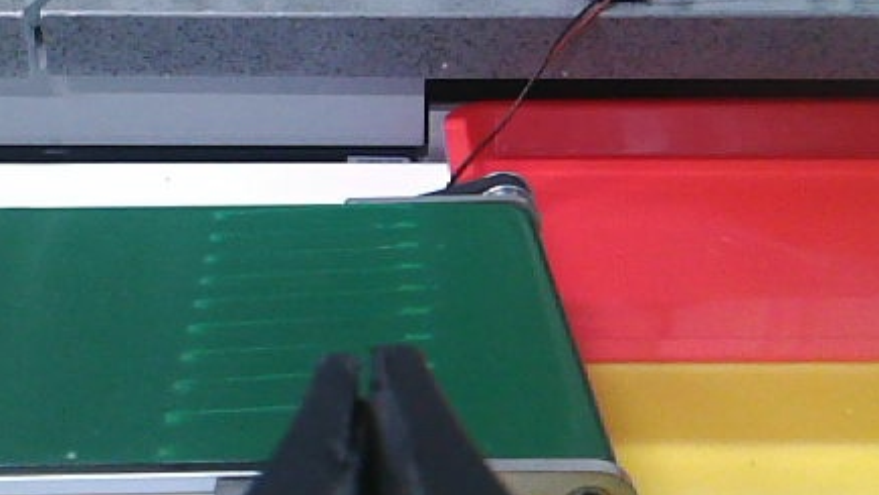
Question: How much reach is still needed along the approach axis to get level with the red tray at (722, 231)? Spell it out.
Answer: Three hundred seventy-seven millimetres

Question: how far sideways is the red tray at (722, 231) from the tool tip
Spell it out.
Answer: One hundred eighty-one millimetres to the right

